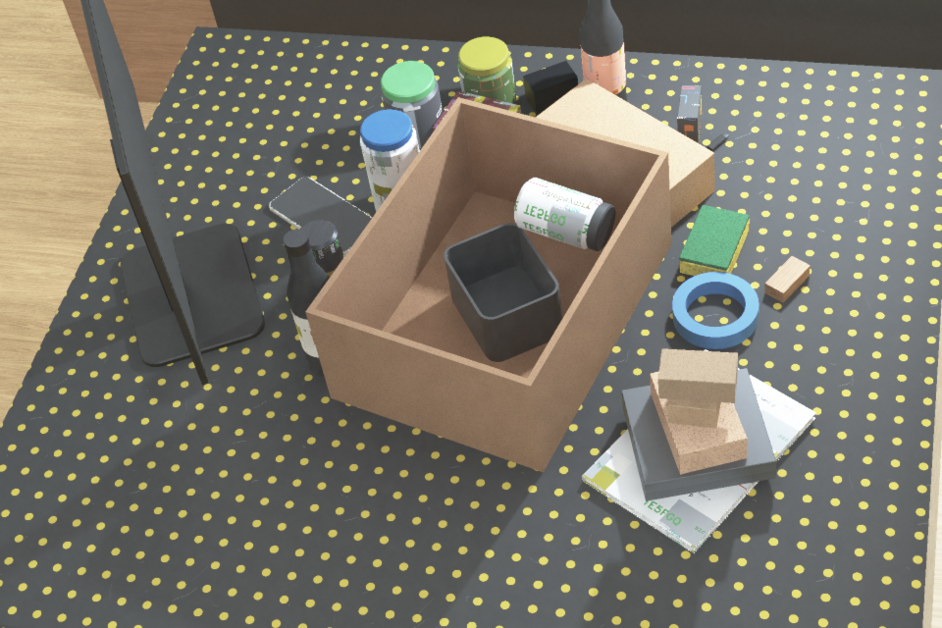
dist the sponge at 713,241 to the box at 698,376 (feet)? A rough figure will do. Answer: 1
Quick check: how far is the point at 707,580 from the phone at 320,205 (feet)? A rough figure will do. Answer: 3
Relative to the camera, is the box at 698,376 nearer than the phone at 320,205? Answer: Yes
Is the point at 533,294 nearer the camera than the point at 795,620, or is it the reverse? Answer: point at 795,620
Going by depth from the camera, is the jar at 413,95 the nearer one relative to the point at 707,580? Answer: No
